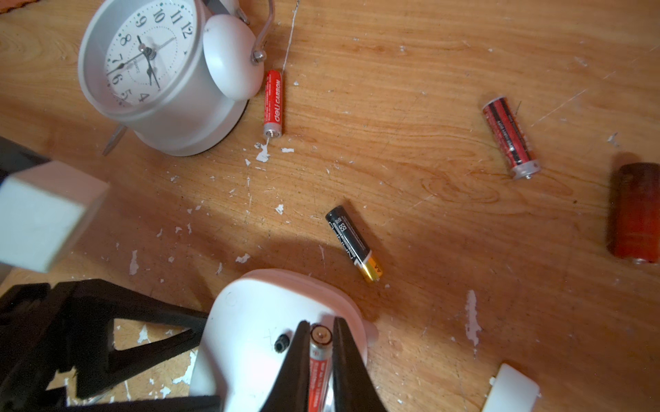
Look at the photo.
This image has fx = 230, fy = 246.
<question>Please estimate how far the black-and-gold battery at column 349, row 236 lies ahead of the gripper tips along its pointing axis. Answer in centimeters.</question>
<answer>roughly 5.9 cm</answer>
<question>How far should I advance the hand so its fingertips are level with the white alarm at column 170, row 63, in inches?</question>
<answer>roughly 4.7 in</answer>
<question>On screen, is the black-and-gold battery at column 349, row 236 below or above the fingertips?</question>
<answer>above</answer>
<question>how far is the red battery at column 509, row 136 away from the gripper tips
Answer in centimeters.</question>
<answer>roughly 14.5 cm</answer>
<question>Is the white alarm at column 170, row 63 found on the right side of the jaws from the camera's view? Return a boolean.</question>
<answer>false</answer>
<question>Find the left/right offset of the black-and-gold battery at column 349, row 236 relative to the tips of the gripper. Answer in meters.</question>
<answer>0.016 m to the right</answer>
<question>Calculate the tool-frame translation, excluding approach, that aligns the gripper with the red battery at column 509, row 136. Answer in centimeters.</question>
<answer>10.9 cm to the right, then 5.9 cm up</answer>
